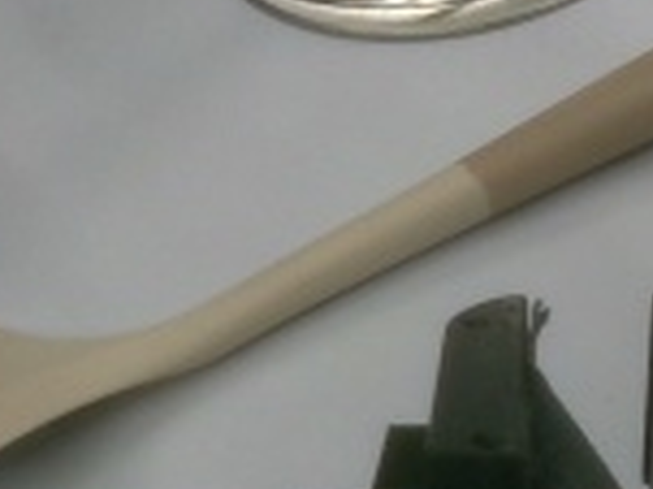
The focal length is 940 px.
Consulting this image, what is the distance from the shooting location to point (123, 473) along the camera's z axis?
198 millimetres

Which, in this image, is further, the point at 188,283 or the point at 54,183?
the point at 54,183

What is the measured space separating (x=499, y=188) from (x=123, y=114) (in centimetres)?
10.9

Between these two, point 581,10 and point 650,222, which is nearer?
point 650,222

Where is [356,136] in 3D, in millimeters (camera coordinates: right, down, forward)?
(8, -26, 236)

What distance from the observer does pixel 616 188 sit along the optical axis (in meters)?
0.20

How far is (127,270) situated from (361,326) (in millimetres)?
60

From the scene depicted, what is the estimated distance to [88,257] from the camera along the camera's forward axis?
23.6 centimetres

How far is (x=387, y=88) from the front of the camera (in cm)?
24.3

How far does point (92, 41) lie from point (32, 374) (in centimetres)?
11.2

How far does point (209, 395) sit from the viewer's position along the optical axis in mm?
203

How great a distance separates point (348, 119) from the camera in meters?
0.24

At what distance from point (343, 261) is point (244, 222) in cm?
3.3

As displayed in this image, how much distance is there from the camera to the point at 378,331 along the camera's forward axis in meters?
0.20

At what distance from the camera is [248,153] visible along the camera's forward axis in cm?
24.2

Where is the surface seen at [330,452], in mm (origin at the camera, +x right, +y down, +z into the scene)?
(1, 41, 186)

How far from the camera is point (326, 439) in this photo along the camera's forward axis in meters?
0.19

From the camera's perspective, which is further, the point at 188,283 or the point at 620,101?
the point at 188,283

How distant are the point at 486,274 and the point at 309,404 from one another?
1.82 inches

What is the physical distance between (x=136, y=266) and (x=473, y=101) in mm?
89

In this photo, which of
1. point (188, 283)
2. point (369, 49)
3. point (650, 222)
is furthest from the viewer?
point (369, 49)

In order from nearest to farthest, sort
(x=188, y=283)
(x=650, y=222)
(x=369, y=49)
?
(x=650, y=222) < (x=188, y=283) < (x=369, y=49)

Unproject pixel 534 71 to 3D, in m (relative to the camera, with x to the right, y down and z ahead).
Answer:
(0.052, -0.043, 0.232)
